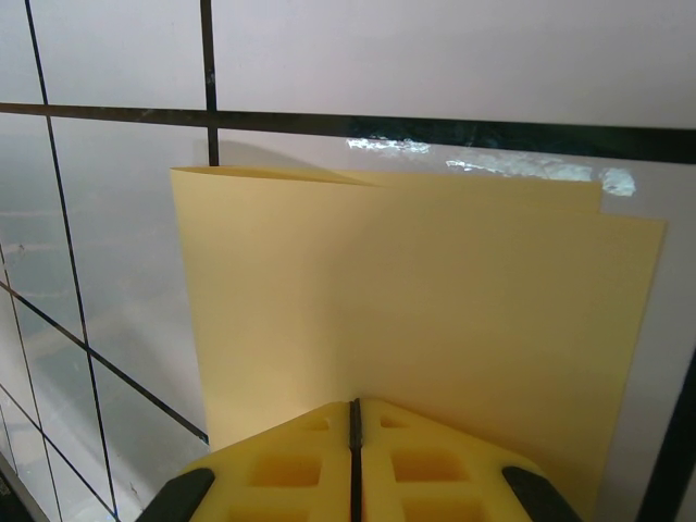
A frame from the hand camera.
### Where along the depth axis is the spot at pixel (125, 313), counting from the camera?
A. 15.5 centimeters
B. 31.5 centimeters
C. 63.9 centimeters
A.

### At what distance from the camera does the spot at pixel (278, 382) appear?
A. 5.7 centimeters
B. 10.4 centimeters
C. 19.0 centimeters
B.

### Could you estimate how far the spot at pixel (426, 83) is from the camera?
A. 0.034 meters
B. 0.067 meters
B.

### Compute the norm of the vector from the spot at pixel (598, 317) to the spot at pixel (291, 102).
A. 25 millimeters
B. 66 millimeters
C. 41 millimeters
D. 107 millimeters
B.

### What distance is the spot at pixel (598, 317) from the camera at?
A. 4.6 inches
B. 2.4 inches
B.

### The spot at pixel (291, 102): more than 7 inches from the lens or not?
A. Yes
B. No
B.

